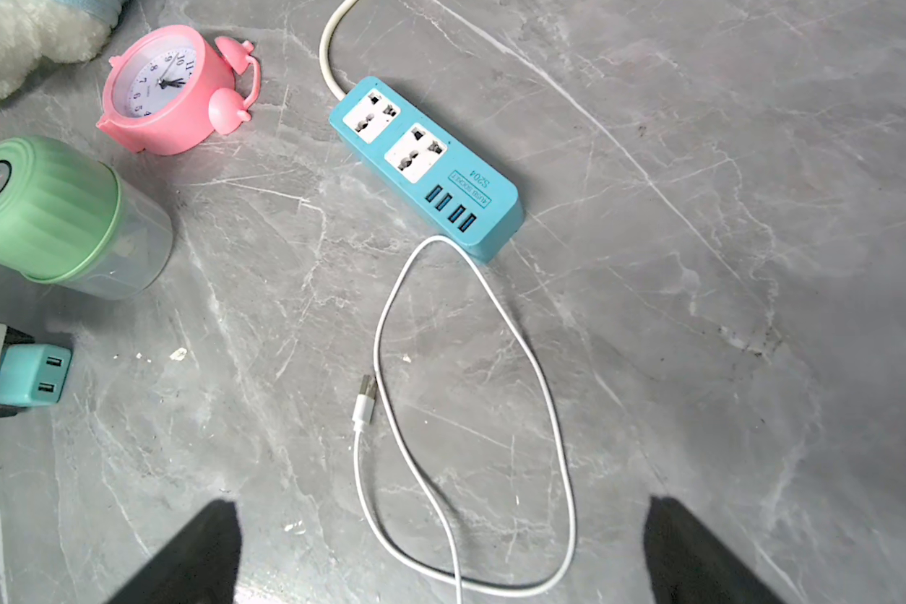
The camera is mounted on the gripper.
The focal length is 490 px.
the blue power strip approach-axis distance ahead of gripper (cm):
25
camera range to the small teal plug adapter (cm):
36
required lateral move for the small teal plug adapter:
left
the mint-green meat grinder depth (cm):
31
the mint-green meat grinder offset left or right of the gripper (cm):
left 25
